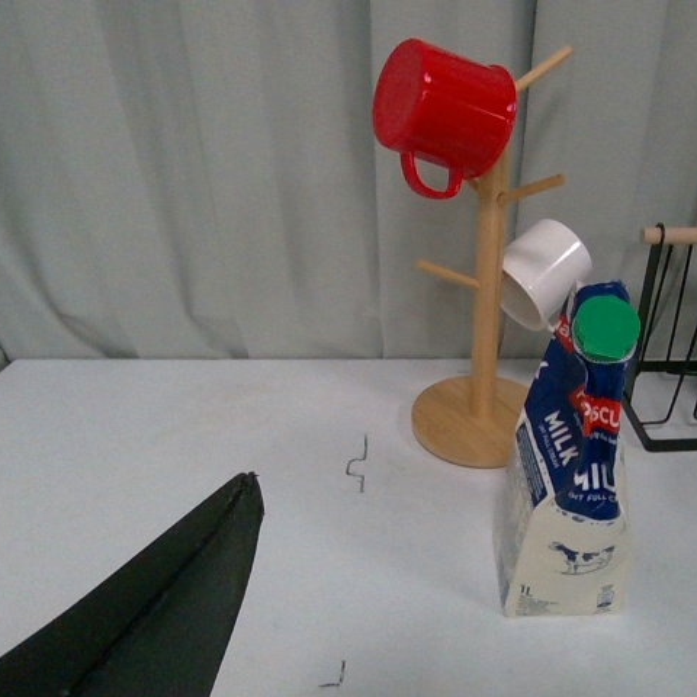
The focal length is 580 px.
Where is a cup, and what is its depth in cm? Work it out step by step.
Location: (445, 109)
Opposite edges: (416, 191), (461, 56)
Size in the image = √((461 − 416)² + (191 − 56)²) = 142 px
Actual size ≈ 8.4 cm
Distance = focal length × actual size ÷ size in the image = 580 × 8.4 ÷ 142 = 34.3 cm
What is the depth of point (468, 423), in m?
0.512
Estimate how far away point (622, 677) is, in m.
0.333
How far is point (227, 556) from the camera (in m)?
0.086
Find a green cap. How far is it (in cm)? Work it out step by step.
Location: (606, 323)
Opposite edges: (572, 328), (639, 328)
Size in the image = 639 − 572 = 67 px
Actual size ≈ 3.0 cm
Distance = focal length × actual size ÷ size in the image = 580 × 3.0 ÷ 67 = 26.0 cm
